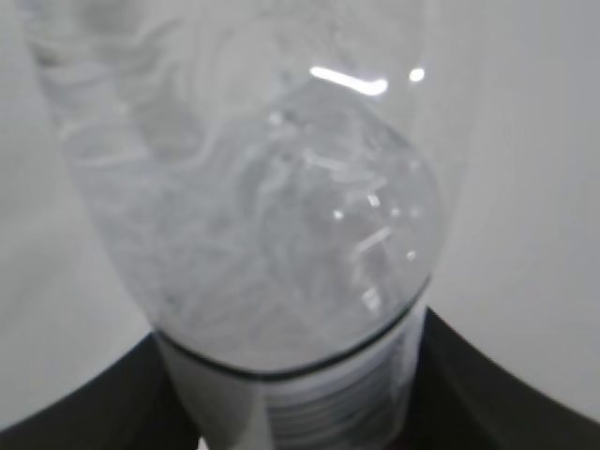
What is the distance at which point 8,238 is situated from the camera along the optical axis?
0.224m

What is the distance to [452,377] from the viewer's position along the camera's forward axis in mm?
77

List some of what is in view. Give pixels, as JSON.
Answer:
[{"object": "Nongfu Spring water bottle", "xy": [272, 234]}]

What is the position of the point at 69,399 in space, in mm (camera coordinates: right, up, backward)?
(-36, -29, -71)

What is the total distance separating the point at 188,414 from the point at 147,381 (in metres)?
0.020

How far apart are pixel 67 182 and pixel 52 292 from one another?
0.207ft

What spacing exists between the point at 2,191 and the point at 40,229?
1.02 inches

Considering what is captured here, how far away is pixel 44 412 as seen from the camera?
0.067m

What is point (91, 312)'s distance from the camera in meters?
0.252

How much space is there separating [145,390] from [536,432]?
57 millimetres

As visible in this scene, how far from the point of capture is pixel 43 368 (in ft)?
0.725

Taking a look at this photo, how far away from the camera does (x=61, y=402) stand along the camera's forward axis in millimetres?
71

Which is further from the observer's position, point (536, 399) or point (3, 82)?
point (3, 82)

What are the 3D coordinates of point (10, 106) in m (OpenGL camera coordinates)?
(-0.154, 0.054, -0.245)

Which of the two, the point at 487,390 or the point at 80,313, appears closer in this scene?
the point at 487,390

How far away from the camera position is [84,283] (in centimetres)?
25.3

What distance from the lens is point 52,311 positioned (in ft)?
0.764
